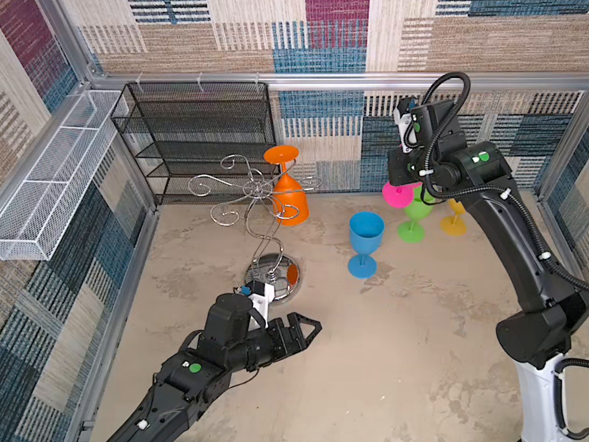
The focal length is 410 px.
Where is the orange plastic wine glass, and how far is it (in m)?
(290, 204), 0.936 m
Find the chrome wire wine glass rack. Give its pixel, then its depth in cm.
(259, 193), 79.7 cm
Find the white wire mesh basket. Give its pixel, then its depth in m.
(35, 222), 0.718 m
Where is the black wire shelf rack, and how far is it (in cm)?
(190, 142), 112.2 cm
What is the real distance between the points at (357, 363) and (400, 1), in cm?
77.7
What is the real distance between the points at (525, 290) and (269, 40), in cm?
73.8
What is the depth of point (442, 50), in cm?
94.4
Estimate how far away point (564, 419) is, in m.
0.622
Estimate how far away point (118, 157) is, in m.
1.095
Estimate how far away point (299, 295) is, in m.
1.018
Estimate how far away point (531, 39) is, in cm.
93.0
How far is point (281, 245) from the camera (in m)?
0.970
